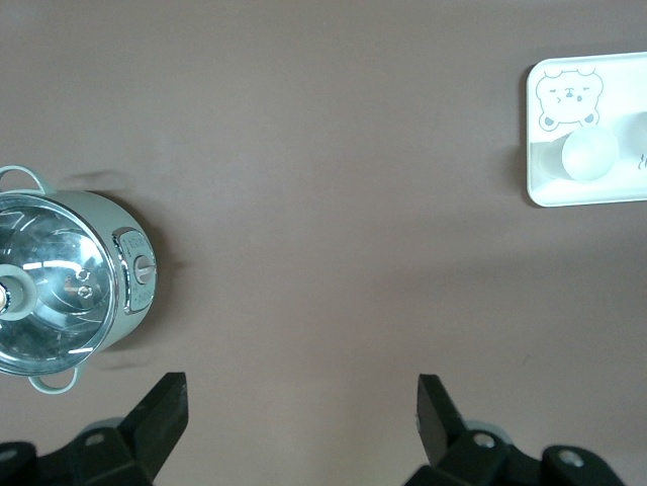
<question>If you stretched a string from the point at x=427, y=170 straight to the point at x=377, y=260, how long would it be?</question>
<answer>16.2 cm.</answer>
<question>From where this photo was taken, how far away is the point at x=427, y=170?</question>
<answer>61.6 cm.</answer>
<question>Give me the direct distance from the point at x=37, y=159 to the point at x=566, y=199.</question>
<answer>83.8 cm.</answer>
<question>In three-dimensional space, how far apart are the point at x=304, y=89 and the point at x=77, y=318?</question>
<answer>48.3 cm.</answer>
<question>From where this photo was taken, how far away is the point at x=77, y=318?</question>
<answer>57.3 cm.</answer>
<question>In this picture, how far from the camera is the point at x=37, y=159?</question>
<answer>61.6 cm.</answer>
